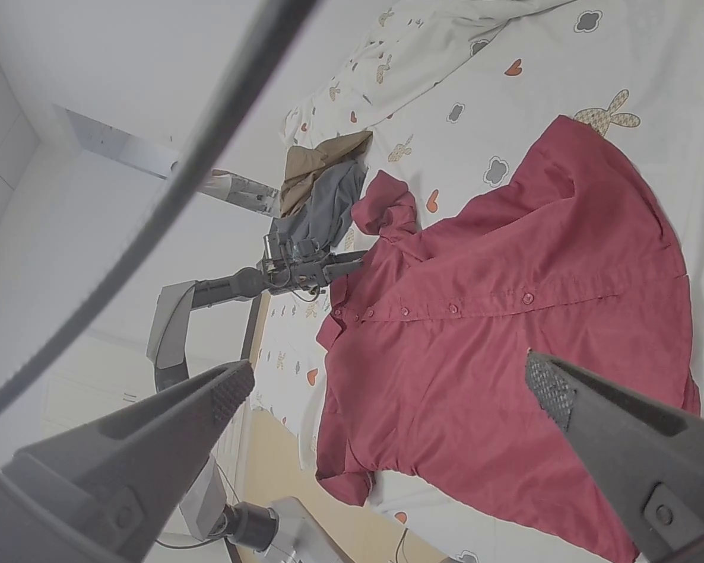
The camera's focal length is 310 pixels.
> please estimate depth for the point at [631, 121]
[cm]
21.0 cm
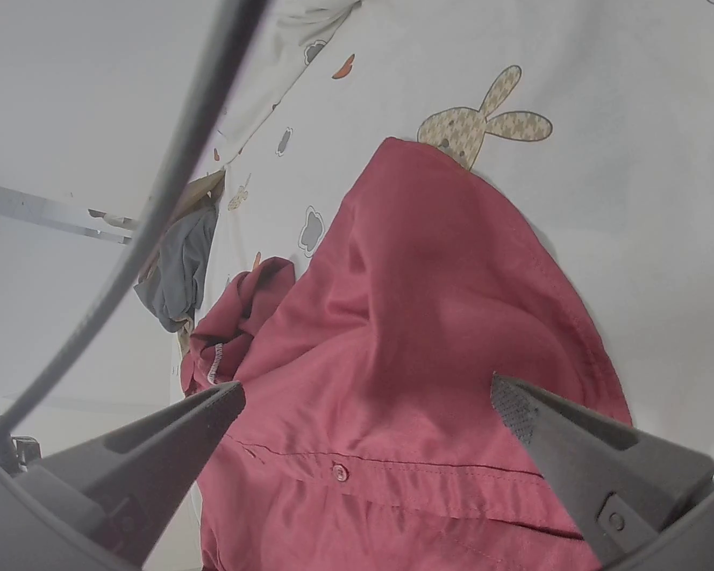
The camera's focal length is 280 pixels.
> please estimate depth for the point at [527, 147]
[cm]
10.6 cm
